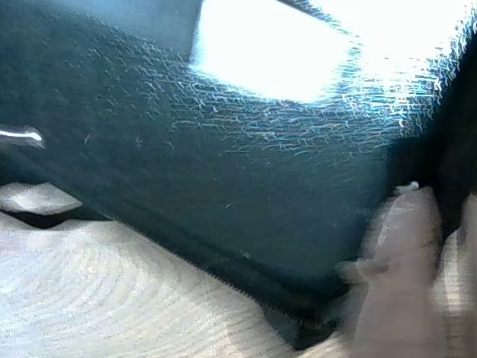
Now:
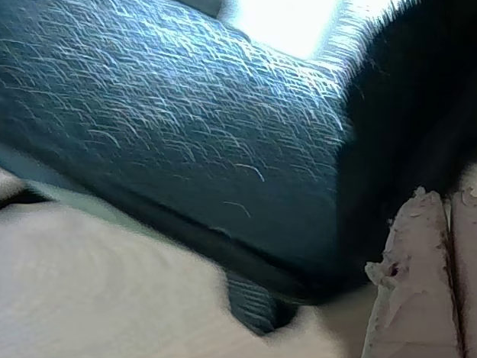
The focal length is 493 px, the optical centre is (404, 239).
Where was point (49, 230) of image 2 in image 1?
[104, 239]
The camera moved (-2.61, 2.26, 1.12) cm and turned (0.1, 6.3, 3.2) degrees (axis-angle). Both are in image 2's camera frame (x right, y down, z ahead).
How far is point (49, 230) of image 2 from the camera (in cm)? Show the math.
In image 1: (104, 239)
Lens distortion: too large to triangulate
Depth ≈ 35.5 cm
